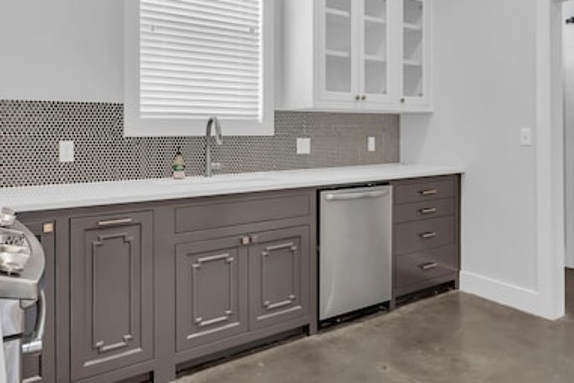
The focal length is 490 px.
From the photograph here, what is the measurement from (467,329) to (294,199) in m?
1.33

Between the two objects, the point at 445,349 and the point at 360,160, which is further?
the point at 360,160

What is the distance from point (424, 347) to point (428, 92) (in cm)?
198

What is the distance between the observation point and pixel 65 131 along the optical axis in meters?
2.60

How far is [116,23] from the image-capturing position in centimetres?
272

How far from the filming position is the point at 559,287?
3147 millimetres

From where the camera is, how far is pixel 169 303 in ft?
7.89

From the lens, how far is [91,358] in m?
2.22

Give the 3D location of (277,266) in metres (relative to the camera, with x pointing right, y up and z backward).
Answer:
(-0.05, -0.41, -2.77)

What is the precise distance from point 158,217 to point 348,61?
5.78ft

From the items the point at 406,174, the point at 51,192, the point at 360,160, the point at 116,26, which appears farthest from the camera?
the point at 360,160

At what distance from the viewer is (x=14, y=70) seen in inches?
96.8

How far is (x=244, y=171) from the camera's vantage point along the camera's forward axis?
326 centimetres

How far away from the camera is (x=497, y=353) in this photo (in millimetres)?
2656

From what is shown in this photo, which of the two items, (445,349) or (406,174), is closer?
(445,349)

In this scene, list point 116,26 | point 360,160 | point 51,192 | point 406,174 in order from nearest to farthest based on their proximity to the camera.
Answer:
point 51,192 < point 116,26 < point 406,174 < point 360,160

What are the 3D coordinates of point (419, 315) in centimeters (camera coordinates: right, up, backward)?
(87, -80, -322)

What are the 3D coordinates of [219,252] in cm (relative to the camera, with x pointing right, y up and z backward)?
(-34, -31, -253)

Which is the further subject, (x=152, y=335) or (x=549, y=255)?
(x=549, y=255)

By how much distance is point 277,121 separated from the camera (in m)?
3.40

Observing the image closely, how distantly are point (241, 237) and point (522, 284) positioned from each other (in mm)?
1989

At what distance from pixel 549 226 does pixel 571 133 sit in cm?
143

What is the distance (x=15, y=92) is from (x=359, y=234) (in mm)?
2062
